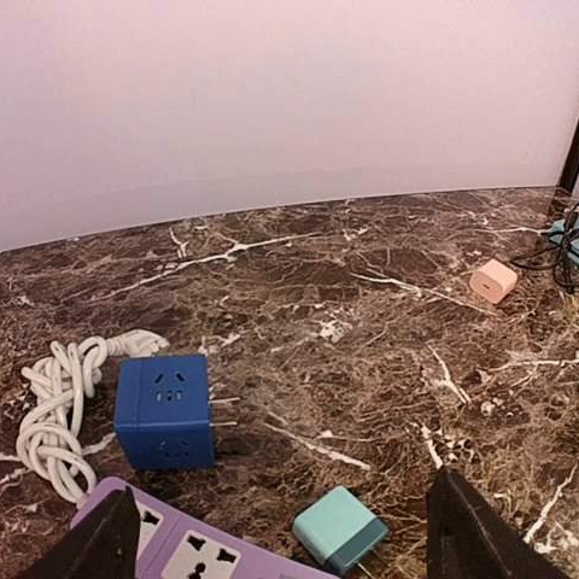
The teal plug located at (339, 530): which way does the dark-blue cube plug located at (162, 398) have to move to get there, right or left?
right
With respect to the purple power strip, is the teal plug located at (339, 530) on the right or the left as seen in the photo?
right
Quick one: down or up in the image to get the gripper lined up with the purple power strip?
down
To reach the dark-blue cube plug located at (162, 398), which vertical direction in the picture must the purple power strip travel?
up
